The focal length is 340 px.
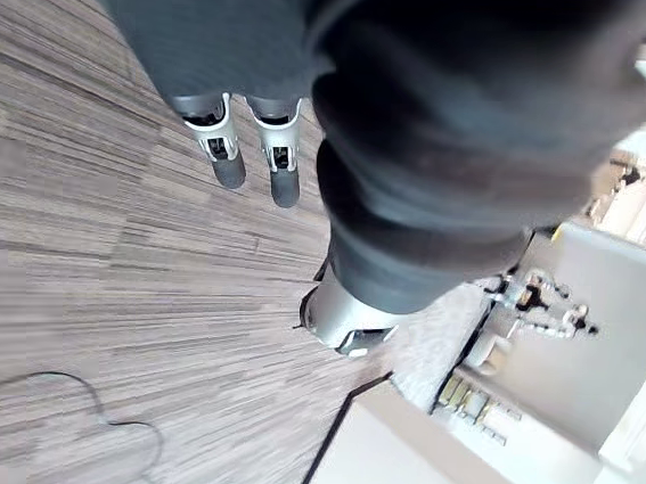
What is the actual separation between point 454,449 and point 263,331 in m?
1.819

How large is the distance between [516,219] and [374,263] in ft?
0.110

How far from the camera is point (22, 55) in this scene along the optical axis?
483mm

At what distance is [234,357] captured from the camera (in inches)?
46.33

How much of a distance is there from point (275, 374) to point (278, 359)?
0.268 ft

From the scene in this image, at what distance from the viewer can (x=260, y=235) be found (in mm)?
1005

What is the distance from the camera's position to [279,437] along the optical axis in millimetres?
1814

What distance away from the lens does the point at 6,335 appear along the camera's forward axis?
629 millimetres

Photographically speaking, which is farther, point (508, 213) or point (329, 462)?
point (329, 462)

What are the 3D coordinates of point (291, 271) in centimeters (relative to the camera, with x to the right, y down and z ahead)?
(-11.3, 10.5, 120.2)

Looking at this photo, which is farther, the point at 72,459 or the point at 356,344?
the point at 72,459

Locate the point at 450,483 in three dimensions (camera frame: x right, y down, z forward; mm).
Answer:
(726, 1379, 1974)

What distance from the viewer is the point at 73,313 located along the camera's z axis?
2.308 ft

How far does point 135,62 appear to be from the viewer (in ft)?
1.924

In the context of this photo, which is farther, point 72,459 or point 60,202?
point 72,459

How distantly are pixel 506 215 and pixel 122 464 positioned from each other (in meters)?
1.290

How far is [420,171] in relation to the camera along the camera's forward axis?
6.1 centimetres
